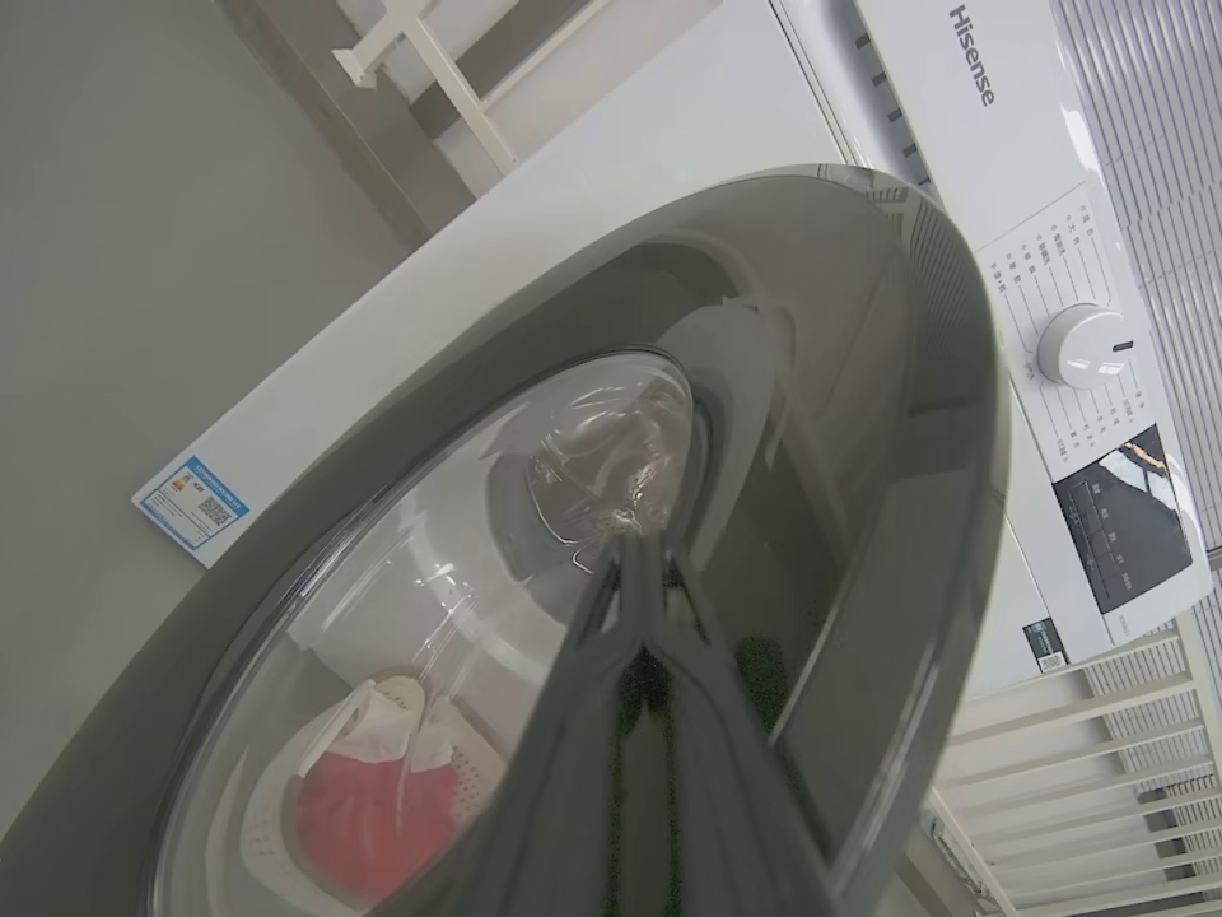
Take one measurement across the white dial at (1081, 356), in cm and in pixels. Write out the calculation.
True span: about 5.5 cm
Endpoints: (1072, 387), (1097, 305)
Span in the image = sqrt((1097 - 1072)^2 + (387 - 305)^2) = 86 px
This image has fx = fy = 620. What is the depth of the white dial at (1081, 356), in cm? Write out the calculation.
Distance from the camera = focal length * true span / span in the image = 620 * 5.5 / 86 = 39.7 cm
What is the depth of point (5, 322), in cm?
56.4
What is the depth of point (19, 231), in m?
0.605
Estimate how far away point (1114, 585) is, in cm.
50.0
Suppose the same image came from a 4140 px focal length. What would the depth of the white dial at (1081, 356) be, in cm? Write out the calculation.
Distance from the camera = focal length * true span / span in the image = 4140 * 5.5 / 86 = 264.8 cm
